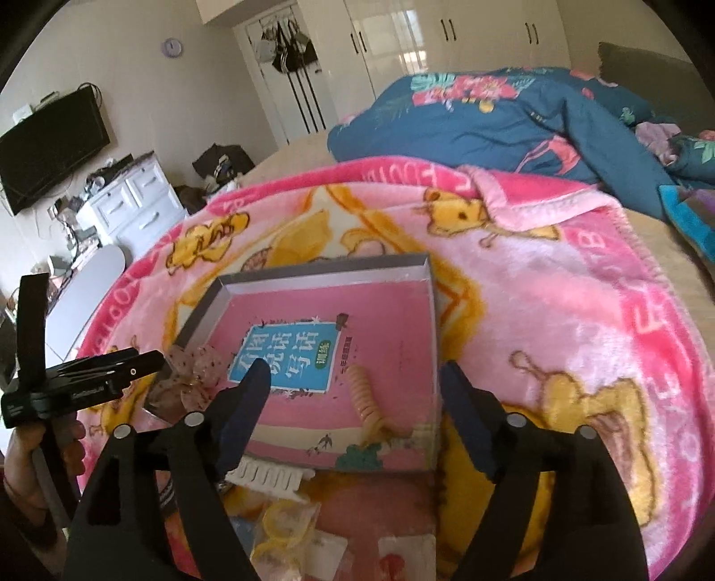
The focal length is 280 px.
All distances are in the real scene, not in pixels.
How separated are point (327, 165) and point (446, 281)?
69.7 centimetres

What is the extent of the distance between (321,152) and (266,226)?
24.53 inches

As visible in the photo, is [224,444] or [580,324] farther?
[580,324]

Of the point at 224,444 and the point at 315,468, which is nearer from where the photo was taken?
the point at 224,444

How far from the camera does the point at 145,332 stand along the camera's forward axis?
388 millimetres

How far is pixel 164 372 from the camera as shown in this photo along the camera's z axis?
0.859ft

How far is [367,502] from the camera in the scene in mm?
162

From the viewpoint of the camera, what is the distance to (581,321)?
208mm

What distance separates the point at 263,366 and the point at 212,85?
303.5 cm

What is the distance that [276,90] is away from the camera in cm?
251.5

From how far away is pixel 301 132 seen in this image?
2.932 meters

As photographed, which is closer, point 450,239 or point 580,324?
point 580,324

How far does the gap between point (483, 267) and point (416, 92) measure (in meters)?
0.441

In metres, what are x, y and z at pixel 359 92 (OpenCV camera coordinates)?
(0.039, -1.833, 2.018)

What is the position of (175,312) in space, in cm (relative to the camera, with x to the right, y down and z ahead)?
(-31.2, 3.2, 40.2)

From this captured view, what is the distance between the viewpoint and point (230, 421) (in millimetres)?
74

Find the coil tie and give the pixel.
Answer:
(364, 393)

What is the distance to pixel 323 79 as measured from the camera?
7.800 feet
